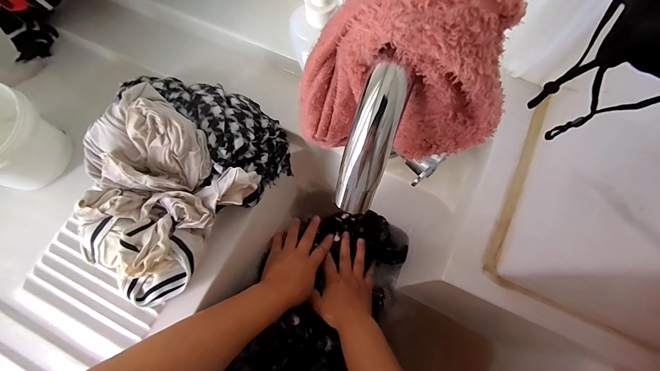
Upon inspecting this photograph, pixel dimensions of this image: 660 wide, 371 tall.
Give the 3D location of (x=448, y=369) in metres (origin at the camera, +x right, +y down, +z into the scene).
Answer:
(0.192, 0.296, 0.522)

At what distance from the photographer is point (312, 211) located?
0.564 meters

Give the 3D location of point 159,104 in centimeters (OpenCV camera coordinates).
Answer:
(-19.1, -9.0, 36.1)

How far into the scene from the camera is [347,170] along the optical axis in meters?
0.170

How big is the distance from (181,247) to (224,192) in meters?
0.096

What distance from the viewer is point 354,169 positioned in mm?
168

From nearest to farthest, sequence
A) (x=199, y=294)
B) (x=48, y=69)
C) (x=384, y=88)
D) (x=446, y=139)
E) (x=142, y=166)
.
(x=384, y=88) → (x=446, y=139) → (x=142, y=166) → (x=199, y=294) → (x=48, y=69)

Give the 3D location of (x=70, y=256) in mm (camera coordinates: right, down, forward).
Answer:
(-361, 99, 450)

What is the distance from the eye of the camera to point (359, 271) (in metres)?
0.547

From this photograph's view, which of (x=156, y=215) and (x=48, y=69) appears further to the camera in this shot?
(x=48, y=69)

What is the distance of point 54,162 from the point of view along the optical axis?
0.444 metres

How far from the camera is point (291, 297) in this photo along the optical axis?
1.515 ft

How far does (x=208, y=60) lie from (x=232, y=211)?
0.252 meters

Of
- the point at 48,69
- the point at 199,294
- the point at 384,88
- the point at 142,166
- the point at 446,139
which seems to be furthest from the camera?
the point at 48,69

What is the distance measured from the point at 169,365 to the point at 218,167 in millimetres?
213

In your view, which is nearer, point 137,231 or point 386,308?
point 137,231

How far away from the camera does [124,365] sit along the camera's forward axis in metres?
0.305

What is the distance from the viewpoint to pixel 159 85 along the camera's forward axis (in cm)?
40.9

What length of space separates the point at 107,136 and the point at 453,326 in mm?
562

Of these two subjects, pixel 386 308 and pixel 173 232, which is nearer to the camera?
pixel 173 232

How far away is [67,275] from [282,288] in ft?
0.993

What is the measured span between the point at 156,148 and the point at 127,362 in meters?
0.215

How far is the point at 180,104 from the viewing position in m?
0.402
